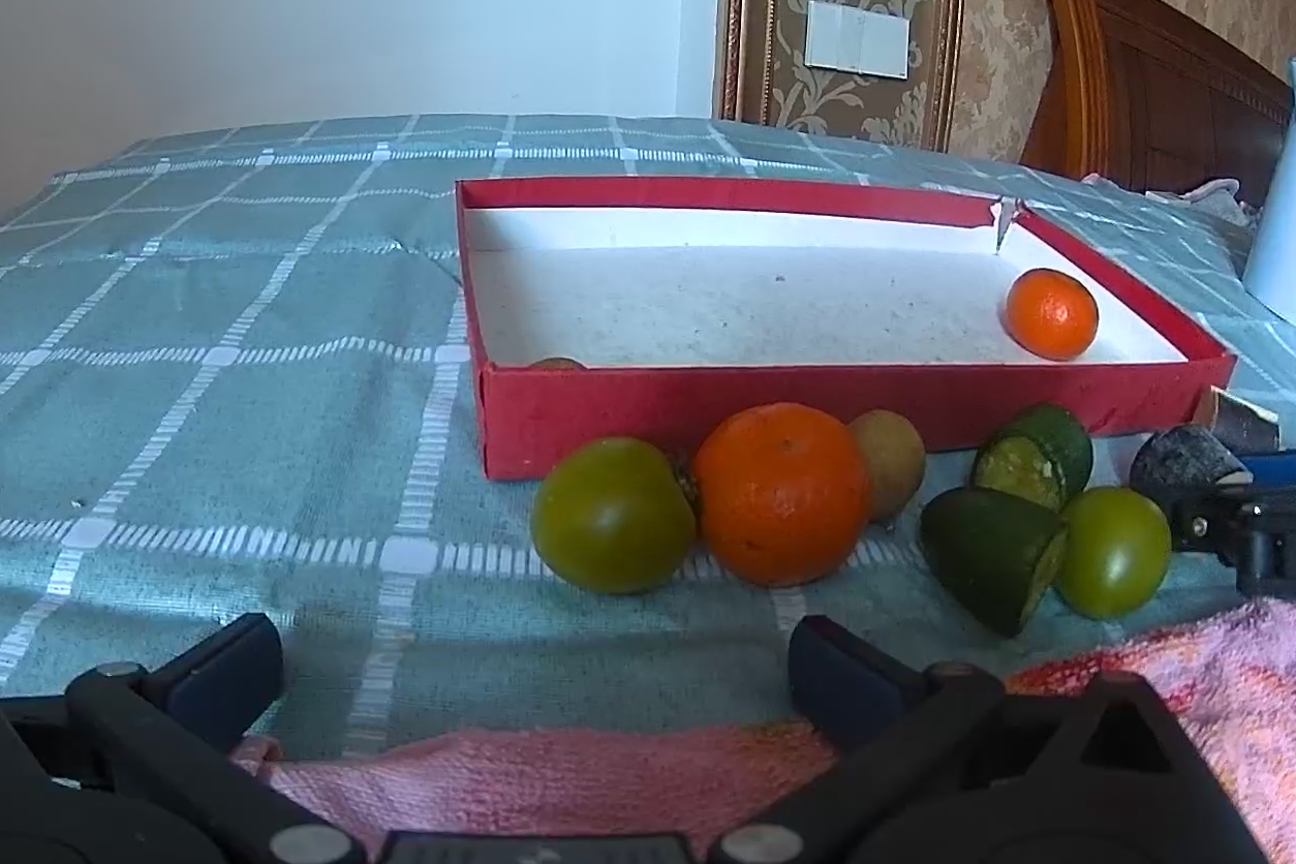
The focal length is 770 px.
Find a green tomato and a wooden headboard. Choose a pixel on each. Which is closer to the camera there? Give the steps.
Green tomato: pixel (612, 522), depth ≈ 15.7 cm
Wooden headboard: pixel (1146, 102), depth ≈ 95.2 cm
Compare the depths: 15.7 < 95.2
Closer: green tomato
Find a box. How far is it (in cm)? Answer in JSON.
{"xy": [699, 303], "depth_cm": 30.2}
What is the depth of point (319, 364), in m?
0.26
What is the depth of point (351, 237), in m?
0.37
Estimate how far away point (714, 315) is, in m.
0.29
